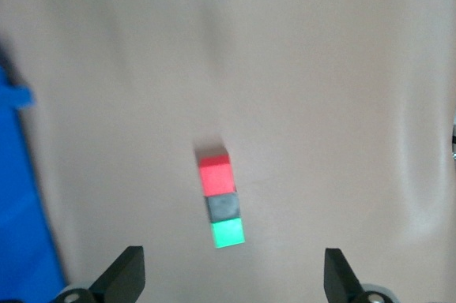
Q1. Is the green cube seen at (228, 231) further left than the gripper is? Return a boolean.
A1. True

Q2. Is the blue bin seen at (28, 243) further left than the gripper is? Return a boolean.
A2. True

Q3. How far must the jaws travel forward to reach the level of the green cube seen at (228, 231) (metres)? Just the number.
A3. 0.231

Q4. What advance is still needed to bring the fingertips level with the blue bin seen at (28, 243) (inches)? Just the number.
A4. 5.7

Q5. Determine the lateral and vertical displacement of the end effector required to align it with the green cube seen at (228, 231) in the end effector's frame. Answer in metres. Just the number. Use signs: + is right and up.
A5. [-0.024, -0.063]

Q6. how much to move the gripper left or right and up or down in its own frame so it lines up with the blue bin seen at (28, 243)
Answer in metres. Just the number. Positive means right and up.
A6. [-0.224, -0.046]

